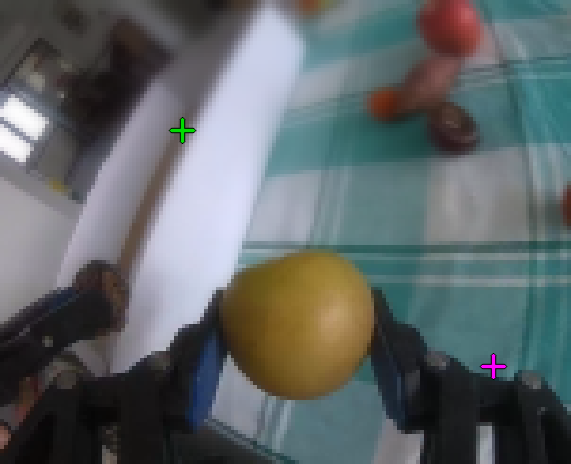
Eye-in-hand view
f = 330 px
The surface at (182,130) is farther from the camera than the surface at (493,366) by 42.7 cm.
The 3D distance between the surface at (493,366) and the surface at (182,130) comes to 59.6 cm.
